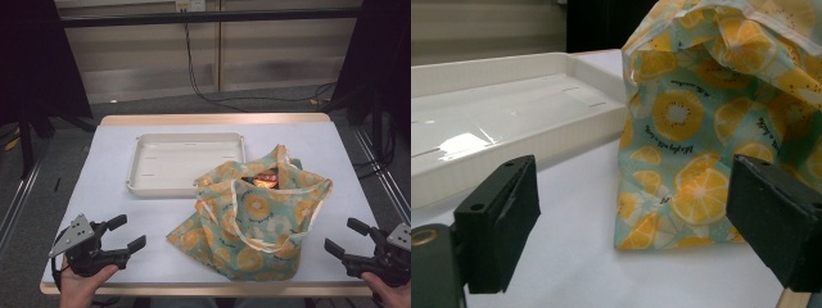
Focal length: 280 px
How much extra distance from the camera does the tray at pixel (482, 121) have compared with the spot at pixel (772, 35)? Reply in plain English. The front-to-back separation from the spot at pixel (772, 35) back to the tray at pixel (482, 121) is 0.142 m.
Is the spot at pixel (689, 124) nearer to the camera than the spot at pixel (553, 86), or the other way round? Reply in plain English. Of the spot at pixel (689, 124) and the spot at pixel (553, 86), the one nearer the lens is the spot at pixel (689, 124).
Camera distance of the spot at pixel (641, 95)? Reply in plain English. The camera sees the spot at pixel (641, 95) at a depth of 0.252 m.
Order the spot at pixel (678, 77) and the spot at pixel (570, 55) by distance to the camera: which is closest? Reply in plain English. The nearer to the camera, of the spot at pixel (678, 77) and the spot at pixel (570, 55), is the spot at pixel (678, 77).
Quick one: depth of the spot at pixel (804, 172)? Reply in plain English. From the lens, the spot at pixel (804, 172) is about 0.216 m away.
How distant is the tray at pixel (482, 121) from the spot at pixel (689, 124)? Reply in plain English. Measured in 3D, the distance from the spot at pixel (689, 124) to the tray at pixel (482, 121) is 0.237 m.
